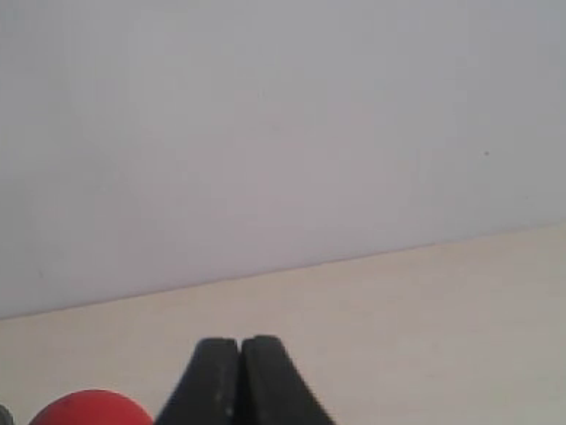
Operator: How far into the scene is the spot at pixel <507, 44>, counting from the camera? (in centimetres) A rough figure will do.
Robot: The depth is 62 cm.
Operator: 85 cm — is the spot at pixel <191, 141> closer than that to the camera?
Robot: yes
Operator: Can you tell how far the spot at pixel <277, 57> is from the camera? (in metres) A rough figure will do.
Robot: That's 0.63 m.
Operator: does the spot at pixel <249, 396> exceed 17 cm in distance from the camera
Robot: no
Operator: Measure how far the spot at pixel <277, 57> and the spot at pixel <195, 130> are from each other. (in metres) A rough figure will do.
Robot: I get 0.10 m.
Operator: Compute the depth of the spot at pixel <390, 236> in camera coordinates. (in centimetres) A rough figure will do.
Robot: Approximately 70 cm.
